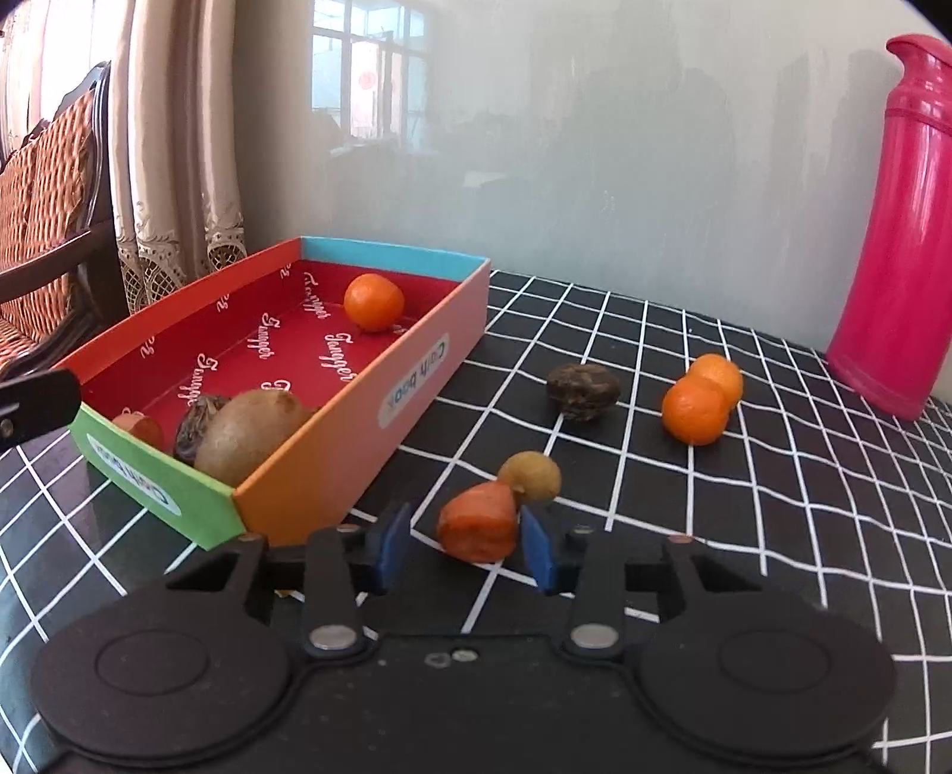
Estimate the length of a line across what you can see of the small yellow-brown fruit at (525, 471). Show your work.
Real size ~ 2.5 cm
Edge pixels: (512, 455), (551, 500)
Size in pixels = sqrt((551 - 512)**2 + (500 - 455)**2) = 60 px
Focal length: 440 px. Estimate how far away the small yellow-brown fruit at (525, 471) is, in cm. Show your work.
Depth = focal length * real size / size in pixels = 440 * 2.5 / 60 = 18.3 cm
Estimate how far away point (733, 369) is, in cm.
24.4
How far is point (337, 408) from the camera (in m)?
0.15
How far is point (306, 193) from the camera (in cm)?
53.8
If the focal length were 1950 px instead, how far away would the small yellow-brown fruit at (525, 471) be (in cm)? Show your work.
Depth = focal length * real size / size in pixels = 1950 * 2.5 / 60 = 81.2 cm
